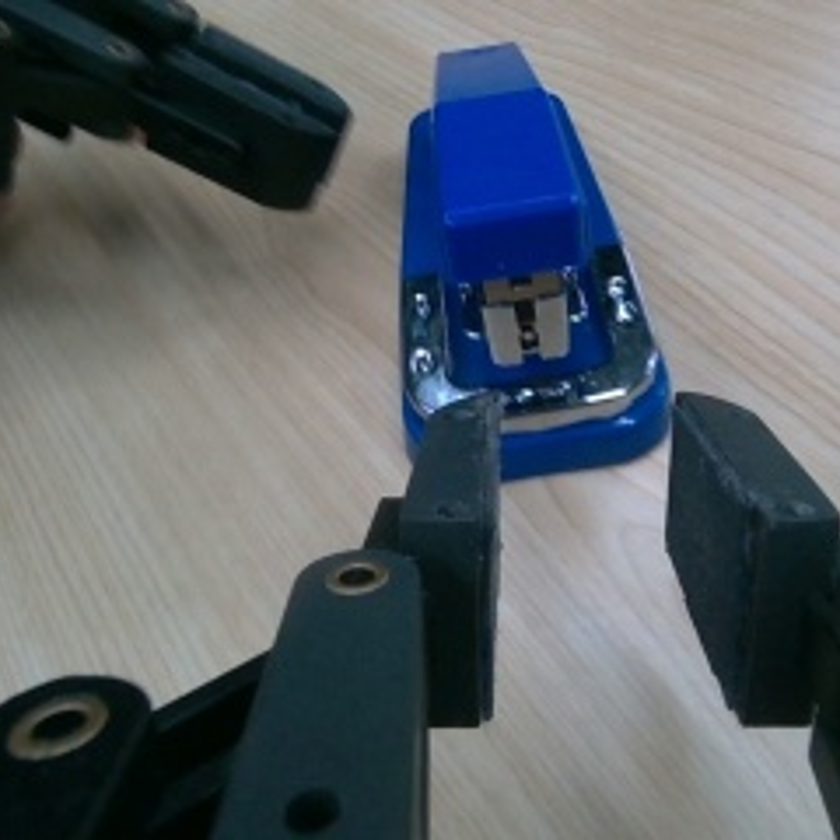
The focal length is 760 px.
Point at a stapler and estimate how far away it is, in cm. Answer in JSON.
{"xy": [526, 327], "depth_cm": 14.2}
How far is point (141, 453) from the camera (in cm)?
17.5
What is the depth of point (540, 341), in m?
0.145
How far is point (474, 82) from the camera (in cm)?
15.9
